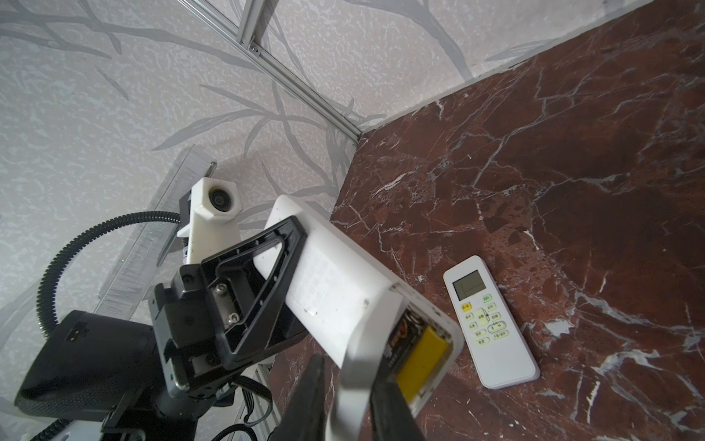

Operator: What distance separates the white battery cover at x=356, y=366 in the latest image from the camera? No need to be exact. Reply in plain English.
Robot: The white battery cover at x=356, y=366 in the latest image is at a depth of 0.08 metres.
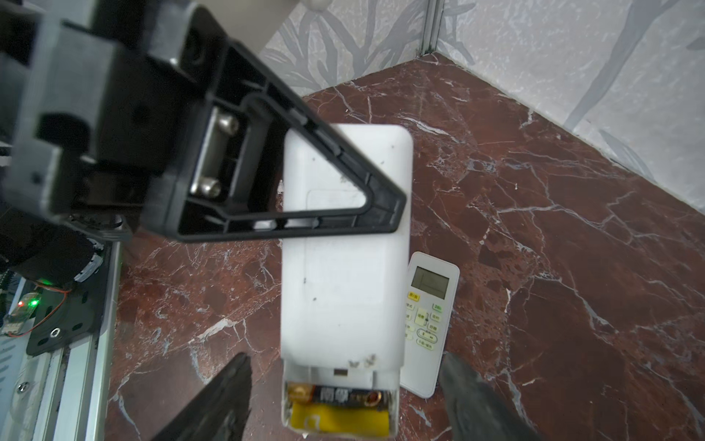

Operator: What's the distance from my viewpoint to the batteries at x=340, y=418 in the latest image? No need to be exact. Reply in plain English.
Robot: The batteries at x=340, y=418 in the latest image lies at roughly 0.10 metres from the camera.
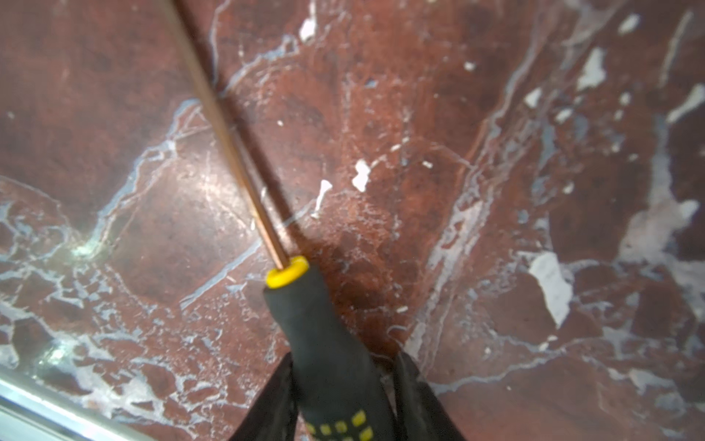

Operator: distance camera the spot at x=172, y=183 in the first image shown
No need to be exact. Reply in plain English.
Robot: The distance from the camera to the spot at x=172, y=183 in the first image shown is 0.52 metres.
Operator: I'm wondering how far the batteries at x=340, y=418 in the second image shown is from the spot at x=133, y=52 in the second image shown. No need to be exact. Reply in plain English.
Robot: The real-world distance between the spot at x=133, y=52 in the second image shown and the batteries at x=340, y=418 in the second image shown is approximately 0.13 metres.
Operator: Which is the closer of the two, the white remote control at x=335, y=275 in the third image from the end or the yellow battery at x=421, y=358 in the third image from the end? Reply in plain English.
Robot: Out of the white remote control at x=335, y=275 in the third image from the end and the yellow battery at x=421, y=358 in the third image from the end, closest to the camera is the yellow battery.
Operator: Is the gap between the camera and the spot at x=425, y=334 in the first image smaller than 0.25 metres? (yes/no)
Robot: Yes.
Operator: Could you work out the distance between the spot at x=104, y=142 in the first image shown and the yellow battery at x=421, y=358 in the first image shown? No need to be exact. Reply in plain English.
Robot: Taking depth into account, the spot at x=104, y=142 in the first image shown and the yellow battery at x=421, y=358 in the first image shown are 0.72 metres apart.
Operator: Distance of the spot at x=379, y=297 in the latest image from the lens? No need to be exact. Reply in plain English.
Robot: The range from the camera to the spot at x=379, y=297 in the latest image is 0.09 metres.
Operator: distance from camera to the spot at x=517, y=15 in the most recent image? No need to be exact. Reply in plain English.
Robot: By my estimate, the spot at x=517, y=15 in the most recent image is 0.07 metres from the camera.
